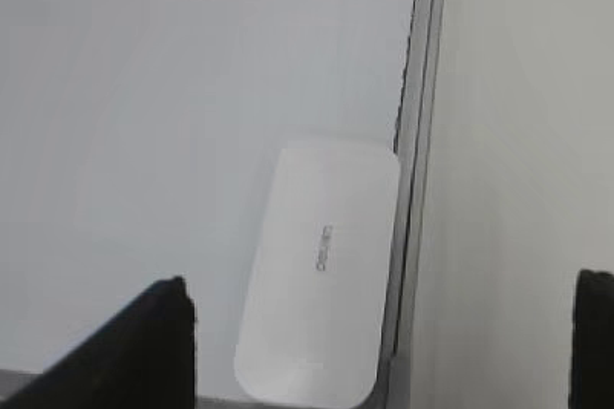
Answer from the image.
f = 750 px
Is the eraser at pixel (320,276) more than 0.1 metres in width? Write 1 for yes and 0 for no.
0
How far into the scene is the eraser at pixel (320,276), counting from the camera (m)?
0.353
